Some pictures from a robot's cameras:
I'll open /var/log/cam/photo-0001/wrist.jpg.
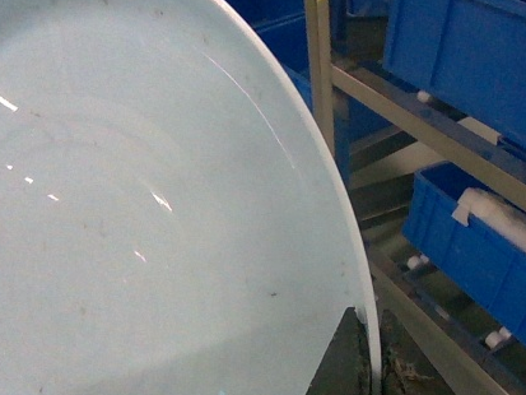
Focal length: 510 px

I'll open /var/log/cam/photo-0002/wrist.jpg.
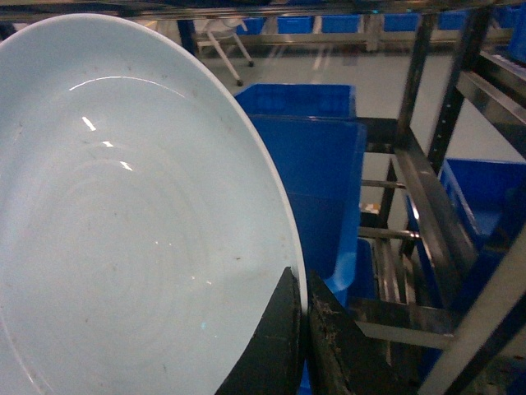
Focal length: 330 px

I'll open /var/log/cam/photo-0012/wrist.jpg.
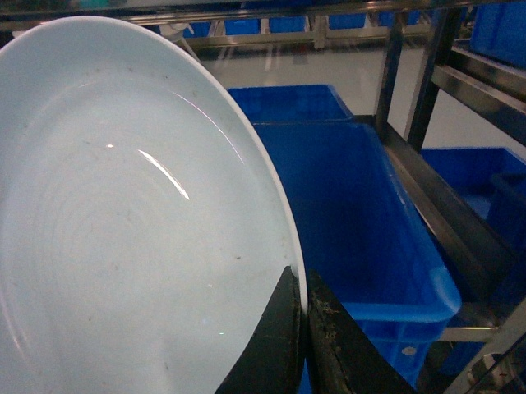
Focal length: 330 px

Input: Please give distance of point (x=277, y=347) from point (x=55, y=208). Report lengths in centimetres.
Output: 11.7 cm
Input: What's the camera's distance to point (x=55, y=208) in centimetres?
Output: Close to 13.7 cm.
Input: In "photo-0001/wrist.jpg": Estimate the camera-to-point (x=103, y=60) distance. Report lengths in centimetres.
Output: Its depth is about 12.9 cm.
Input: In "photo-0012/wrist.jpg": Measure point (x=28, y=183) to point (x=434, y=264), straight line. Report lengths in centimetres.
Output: My estimate is 27.2 cm.
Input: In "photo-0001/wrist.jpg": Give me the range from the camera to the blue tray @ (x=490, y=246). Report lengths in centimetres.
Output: Roughly 89.9 cm.
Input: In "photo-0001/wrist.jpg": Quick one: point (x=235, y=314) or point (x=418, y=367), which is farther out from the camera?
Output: Looks like point (x=235, y=314).
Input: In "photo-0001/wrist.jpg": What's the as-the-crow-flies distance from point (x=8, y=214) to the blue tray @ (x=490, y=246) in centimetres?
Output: About 90.1 cm.
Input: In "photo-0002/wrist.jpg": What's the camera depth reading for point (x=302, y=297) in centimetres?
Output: Depth: 8.5 cm.
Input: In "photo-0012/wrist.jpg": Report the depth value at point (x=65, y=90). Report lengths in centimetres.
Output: Maybe 12.6 cm.
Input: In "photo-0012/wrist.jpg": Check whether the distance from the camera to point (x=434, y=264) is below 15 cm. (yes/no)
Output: No.
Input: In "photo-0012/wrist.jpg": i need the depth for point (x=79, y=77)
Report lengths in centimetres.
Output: Around 12.1 cm.
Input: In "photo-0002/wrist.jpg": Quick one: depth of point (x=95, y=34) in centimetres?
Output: Depth: 10.6 cm.
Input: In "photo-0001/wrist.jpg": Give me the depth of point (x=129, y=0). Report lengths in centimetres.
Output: The camera is 11.7 cm from point (x=129, y=0).
